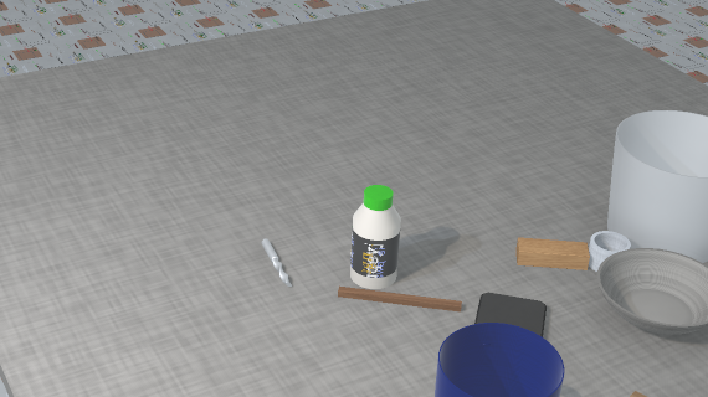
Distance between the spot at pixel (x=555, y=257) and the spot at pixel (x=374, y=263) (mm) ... 207
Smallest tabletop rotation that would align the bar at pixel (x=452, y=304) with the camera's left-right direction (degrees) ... 8
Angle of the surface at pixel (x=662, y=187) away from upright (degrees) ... 5
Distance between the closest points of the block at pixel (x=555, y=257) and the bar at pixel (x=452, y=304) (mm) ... 103
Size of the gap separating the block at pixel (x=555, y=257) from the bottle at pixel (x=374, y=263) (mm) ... 136
